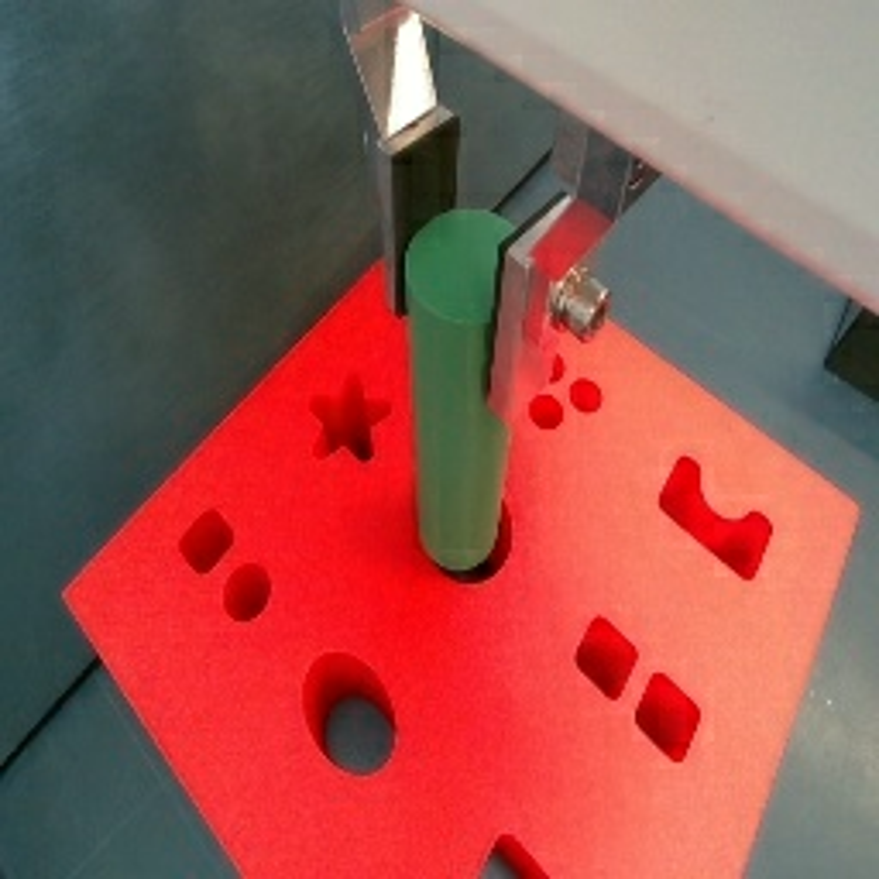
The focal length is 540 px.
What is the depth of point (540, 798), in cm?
17.6
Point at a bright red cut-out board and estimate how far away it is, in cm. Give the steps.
Position in the image: (616, 702)
Opposite edges: (146, 508), (792, 720)
Size in the image = √((792 − 146)² + (720 − 508)²) = 680 px
True size ≈ 25.1 cm
Distance from the camera = focal length × true size / size in the image = 540 × 25.1 / 680 = 19.9 cm
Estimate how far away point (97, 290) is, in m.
0.23
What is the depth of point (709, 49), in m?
0.06
